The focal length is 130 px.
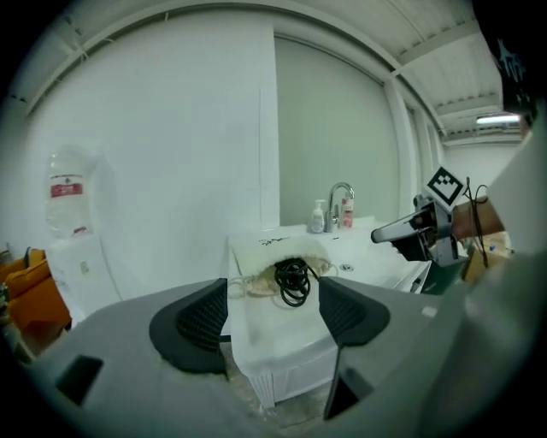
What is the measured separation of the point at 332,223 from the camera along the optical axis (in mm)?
662

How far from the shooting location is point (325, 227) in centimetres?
66.4

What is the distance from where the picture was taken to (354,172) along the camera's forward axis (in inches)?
36.57

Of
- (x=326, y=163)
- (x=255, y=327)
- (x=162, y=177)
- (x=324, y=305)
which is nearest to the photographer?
(x=324, y=305)

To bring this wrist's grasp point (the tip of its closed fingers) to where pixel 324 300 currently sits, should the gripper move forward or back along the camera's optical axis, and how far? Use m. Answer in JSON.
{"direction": "back", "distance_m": 0.033}

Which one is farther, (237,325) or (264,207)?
(264,207)

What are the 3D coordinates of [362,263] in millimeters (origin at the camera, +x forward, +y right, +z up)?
(566, 456, -240)

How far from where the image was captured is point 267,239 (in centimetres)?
57.7

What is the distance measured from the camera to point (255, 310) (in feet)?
0.646

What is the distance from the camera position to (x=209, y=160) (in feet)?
1.709

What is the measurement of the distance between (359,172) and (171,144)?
129.5cm

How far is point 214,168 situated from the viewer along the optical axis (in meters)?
0.531

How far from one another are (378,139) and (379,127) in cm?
17.3

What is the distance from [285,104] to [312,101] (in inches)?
9.77

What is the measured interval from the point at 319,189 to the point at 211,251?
0.763 meters

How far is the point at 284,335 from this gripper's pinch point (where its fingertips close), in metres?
0.121

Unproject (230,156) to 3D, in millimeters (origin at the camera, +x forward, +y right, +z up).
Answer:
(542, -199, 279)

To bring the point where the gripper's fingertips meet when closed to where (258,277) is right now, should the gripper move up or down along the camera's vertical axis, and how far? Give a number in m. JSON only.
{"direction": "down", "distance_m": 0.069}

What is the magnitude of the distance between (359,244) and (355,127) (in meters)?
0.999

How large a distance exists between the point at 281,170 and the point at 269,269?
659 mm

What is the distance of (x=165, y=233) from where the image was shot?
501 mm

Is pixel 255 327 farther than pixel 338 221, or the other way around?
pixel 338 221

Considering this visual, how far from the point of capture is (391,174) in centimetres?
108.0

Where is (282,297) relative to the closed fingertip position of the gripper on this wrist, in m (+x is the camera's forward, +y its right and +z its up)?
(0.109, 0.008, -0.097)

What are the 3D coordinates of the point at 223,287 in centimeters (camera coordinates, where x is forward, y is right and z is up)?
(7.6, -3.3, -4.6)

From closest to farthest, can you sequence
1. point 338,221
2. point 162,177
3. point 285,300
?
point 285,300
point 162,177
point 338,221

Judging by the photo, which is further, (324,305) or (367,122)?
(367,122)
